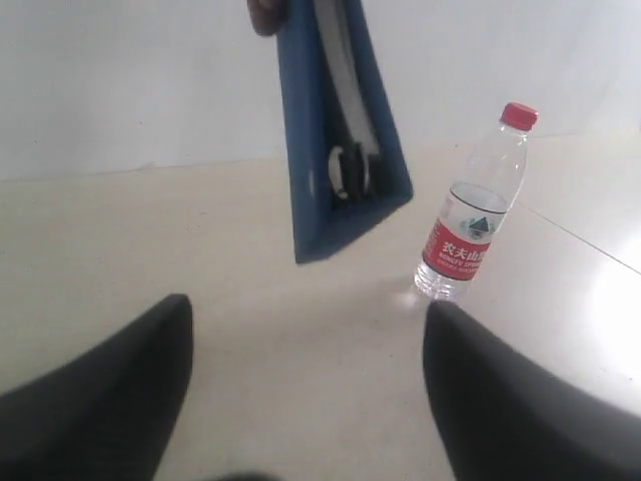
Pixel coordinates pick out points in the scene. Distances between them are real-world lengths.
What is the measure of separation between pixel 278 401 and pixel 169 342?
315 mm

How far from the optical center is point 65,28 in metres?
0.496

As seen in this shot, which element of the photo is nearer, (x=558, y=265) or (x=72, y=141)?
(x=72, y=141)

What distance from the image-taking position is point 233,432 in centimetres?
35.8

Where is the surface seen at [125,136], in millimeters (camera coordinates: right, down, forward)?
(-232, -98, 597)

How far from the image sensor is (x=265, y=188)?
0.685 m

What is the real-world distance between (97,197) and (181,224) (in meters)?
0.104

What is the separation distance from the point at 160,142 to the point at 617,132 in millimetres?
1218

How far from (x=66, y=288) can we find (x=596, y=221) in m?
0.803

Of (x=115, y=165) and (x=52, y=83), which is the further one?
(x=115, y=165)

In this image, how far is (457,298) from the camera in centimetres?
55.5

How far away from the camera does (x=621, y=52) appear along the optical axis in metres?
1.094

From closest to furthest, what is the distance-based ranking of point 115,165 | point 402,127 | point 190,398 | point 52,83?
1. point 190,398
2. point 52,83
3. point 115,165
4. point 402,127

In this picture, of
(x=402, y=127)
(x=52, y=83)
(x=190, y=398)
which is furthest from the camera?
(x=402, y=127)

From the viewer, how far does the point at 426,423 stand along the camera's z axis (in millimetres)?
402

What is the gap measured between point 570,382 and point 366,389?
0.216 m

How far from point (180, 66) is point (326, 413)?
0.418 m

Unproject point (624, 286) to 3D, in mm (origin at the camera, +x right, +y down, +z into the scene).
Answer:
(415, 92, 676)

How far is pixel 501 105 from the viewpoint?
3.262 ft

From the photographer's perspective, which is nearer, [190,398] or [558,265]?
[190,398]

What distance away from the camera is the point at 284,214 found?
63.6cm

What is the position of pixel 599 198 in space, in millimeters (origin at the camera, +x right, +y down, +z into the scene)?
(530, -36, 940)

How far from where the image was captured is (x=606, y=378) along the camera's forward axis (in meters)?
0.505
